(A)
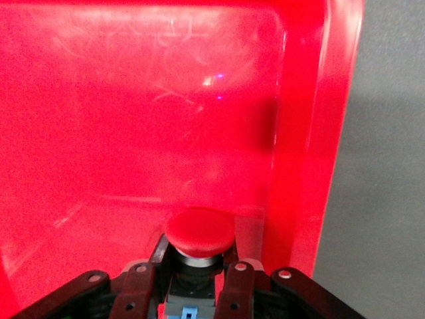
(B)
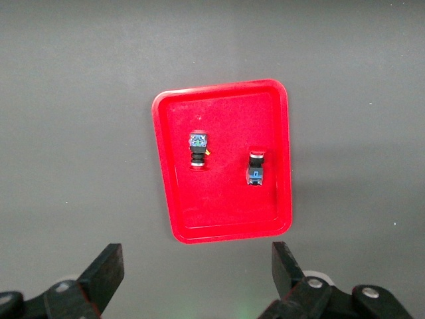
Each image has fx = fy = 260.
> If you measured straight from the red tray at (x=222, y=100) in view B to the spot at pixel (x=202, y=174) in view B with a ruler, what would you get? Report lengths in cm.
16.3
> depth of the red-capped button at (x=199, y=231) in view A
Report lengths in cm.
13.8
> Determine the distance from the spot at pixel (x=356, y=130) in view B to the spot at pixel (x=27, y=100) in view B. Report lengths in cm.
68.7
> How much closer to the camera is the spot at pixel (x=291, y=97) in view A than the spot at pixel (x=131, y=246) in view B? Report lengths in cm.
48.0
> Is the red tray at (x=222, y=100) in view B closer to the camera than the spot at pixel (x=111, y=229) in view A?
no
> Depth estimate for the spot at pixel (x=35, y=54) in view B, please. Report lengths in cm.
50.2
